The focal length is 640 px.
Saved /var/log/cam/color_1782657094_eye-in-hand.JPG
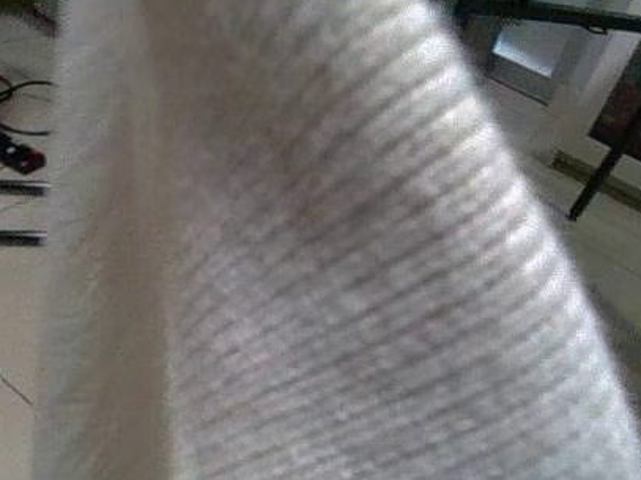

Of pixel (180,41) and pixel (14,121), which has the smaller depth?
Pixel (180,41).
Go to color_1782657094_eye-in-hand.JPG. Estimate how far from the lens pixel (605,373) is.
7.0 centimetres.
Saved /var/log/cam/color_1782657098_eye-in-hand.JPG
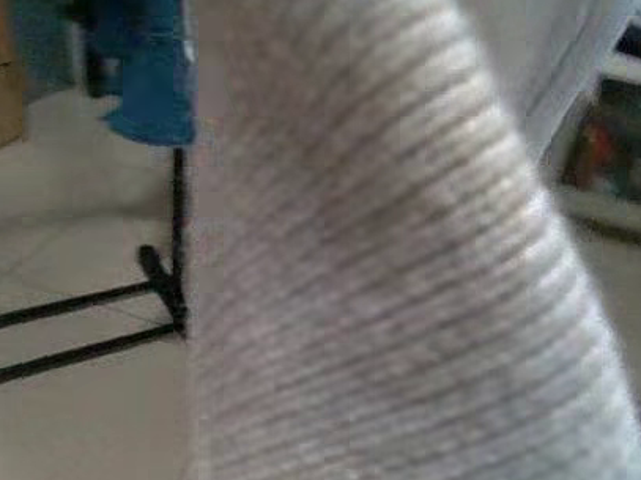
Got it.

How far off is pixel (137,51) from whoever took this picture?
75.5 centimetres.
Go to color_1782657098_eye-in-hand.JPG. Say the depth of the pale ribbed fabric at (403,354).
7.8 centimetres.
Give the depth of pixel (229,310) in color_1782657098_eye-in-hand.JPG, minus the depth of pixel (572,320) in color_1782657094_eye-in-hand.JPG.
2.5 centimetres.
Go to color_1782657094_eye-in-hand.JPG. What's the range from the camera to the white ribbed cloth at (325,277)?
7.5 centimetres.
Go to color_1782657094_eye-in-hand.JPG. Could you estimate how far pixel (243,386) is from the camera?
8.2 centimetres.
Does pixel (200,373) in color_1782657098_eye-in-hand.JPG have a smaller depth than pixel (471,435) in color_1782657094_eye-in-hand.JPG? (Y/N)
N.
